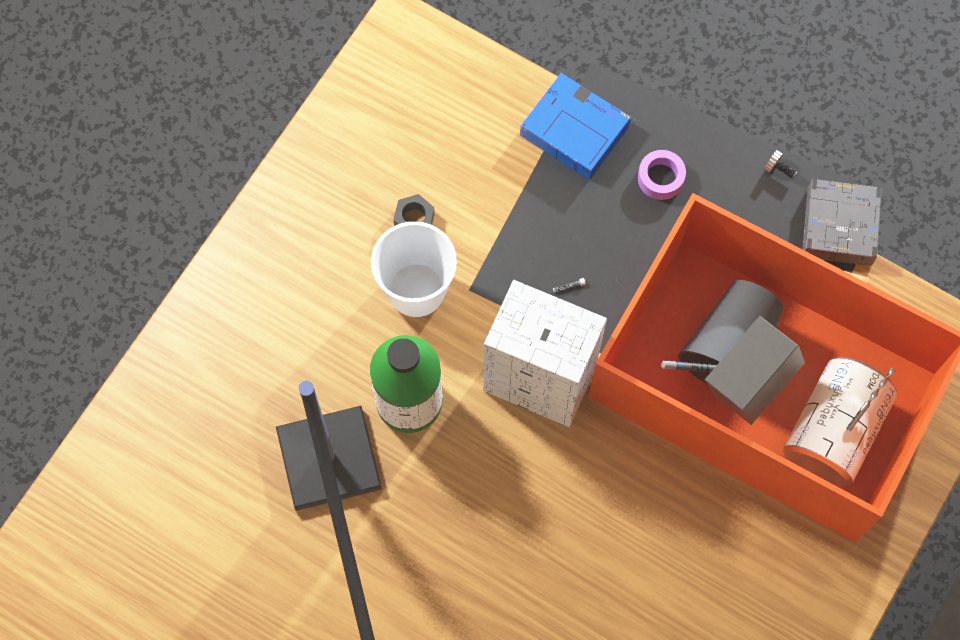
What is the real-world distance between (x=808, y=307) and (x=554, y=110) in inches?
13.18

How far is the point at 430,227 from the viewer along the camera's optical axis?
5.792 ft

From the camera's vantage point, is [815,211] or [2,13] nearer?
[815,211]

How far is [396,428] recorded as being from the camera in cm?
178.0

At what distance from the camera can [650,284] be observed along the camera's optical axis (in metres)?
1.75

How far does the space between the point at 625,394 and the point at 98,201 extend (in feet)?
3.91

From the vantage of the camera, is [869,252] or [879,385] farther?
[869,252]

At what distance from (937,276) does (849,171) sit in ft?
0.67

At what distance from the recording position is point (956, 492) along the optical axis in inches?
99.02

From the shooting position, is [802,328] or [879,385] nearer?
[879,385]

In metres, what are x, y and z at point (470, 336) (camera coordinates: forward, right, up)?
(1.820, -0.010, -0.017)

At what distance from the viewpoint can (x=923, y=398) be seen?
1.78 metres

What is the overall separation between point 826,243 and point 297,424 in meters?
0.57

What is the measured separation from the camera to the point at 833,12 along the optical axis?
2752 mm

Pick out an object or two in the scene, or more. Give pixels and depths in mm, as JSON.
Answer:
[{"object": "cup", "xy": [414, 267], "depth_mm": 1839}]

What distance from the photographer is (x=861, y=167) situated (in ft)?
8.76

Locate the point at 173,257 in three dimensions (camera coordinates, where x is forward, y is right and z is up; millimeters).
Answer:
(2621, -452, 92)

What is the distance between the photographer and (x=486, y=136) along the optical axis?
1890mm
